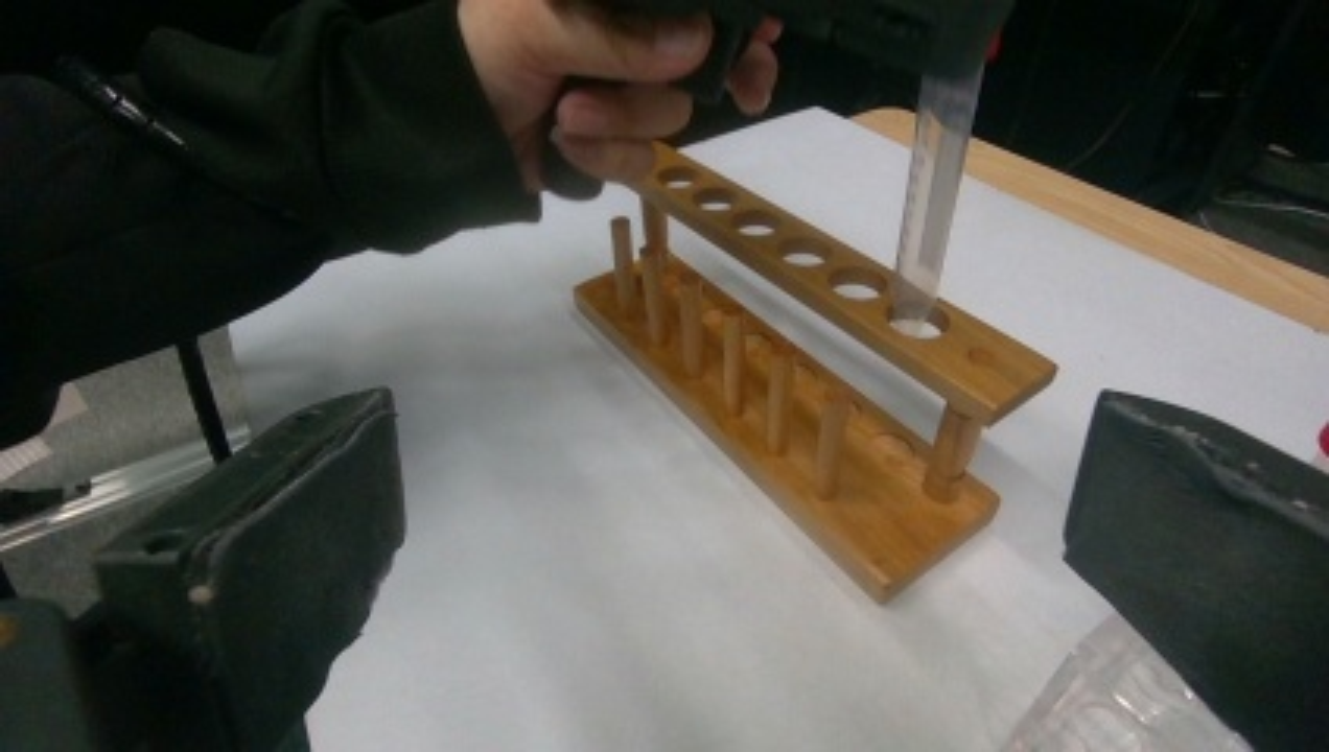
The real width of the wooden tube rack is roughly 10.2 cm.
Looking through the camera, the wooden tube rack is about 27.8 cm away.
